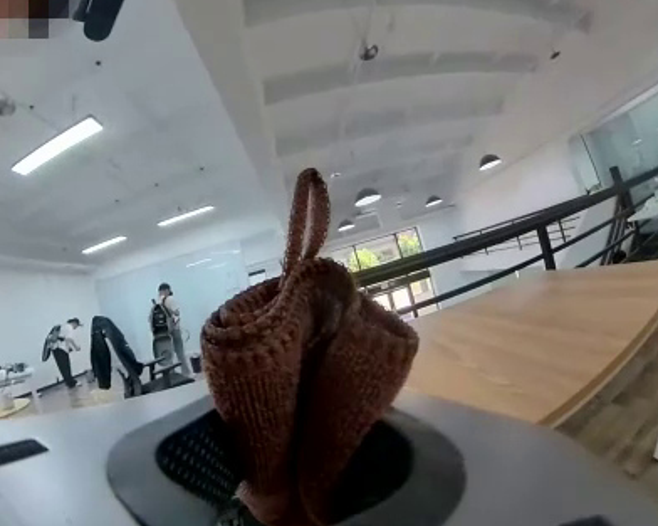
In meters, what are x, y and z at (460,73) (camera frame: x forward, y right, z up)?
(3.678, 2.440, 3.262)

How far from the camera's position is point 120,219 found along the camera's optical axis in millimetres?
5098

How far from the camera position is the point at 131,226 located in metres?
5.447

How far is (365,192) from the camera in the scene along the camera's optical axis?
4.768 meters

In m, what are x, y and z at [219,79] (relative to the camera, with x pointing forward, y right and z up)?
(1.092, -0.562, 0.988)

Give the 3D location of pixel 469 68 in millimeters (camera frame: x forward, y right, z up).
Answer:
(3630, 2612, 3363)

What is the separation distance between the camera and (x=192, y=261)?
6126mm

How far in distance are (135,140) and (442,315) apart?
4470mm

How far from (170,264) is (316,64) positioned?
5.886 metres

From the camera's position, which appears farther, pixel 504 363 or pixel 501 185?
pixel 501 185

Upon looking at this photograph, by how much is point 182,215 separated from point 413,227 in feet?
23.999

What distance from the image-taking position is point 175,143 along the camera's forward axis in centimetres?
350.9

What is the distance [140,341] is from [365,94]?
26.066ft

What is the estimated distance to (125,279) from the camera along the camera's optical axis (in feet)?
19.183

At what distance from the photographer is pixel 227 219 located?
6.303 m

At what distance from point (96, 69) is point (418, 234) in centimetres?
912.6

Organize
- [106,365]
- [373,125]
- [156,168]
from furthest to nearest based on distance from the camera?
[373,125]
[156,168]
[106,365]

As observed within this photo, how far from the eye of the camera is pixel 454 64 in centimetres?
355.0

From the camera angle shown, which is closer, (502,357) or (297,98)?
(502,357)

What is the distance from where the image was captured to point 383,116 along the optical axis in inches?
185.48

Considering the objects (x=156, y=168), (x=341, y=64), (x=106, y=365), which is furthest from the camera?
(x=156, y=168)

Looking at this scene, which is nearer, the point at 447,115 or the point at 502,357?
the point at 502,357

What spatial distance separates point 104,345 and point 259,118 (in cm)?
218.7
